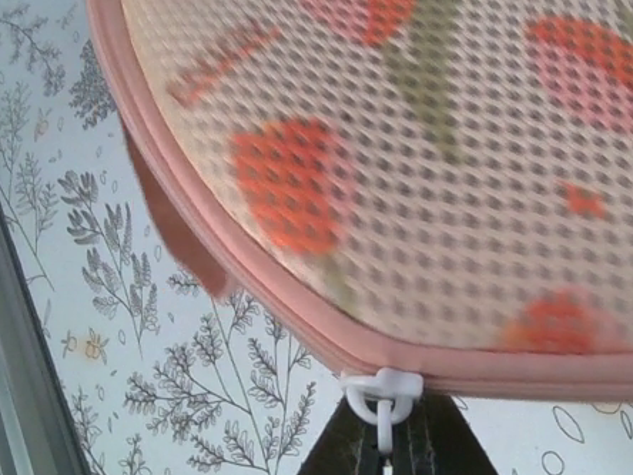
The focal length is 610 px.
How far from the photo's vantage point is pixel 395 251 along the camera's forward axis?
89mm

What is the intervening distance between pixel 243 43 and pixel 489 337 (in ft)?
0.233

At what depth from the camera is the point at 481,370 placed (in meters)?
0.079

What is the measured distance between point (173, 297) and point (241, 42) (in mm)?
157

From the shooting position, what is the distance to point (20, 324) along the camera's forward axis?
304 mm

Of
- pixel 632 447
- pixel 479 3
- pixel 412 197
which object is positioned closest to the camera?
pixel 412 197

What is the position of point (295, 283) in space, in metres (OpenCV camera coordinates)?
(-0.003, 0.006, 0.088)

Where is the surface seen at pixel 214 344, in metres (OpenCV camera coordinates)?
(-0.037, 0.040, 0.237)

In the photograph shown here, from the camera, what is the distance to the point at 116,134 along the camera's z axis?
300 mm

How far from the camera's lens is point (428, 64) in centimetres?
11.1

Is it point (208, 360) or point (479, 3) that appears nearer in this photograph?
point (479, 3)

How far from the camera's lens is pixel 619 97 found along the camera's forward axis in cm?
10.7

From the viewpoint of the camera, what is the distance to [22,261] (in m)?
0.316

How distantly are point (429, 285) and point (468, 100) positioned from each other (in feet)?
0.128

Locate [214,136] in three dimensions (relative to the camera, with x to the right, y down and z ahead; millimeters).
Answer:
(-17, -17, 103)

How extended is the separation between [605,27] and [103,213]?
235 millimetres

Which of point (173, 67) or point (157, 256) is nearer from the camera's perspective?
point (173, 67)

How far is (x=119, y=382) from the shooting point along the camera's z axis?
0.260 metres

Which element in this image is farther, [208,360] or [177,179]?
[208,360]

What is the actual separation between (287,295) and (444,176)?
3.2 cm

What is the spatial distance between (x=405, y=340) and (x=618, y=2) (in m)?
0.090

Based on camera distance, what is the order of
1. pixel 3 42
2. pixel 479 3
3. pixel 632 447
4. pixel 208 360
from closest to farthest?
pixel 479 3 → pixel 632 447 → pixel 208 360 → pixel 3 42

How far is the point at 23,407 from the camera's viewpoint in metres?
0.284
